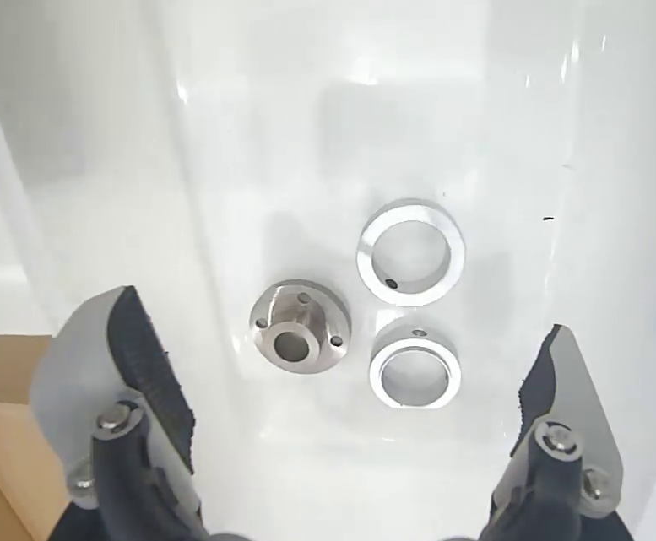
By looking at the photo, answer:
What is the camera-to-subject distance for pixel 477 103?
173 millimetres

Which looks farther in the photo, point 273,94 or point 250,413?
point 250,413

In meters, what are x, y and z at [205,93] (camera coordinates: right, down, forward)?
(-0.056, -0.081, 0.192)

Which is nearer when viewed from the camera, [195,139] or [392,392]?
[195,139]

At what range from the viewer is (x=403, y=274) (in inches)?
8.11

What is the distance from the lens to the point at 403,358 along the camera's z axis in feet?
0.717

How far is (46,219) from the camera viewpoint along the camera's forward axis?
0.760 ft

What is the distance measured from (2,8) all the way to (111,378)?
0.209 m

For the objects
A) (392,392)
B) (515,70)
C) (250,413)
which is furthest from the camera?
(250,413)

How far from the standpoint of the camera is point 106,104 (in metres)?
0.202

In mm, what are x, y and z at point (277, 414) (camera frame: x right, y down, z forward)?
(-33, 93, 253)

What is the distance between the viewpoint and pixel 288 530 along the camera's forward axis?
0.293m

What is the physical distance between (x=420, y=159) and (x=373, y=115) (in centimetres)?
2.8

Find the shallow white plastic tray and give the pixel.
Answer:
[407, 26]

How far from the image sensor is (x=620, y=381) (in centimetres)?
20.3

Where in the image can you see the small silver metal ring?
(413, 375)

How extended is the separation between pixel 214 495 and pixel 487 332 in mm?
236

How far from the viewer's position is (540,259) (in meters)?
0.190

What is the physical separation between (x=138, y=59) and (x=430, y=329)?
191 millimetres

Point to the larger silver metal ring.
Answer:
(410, 249)
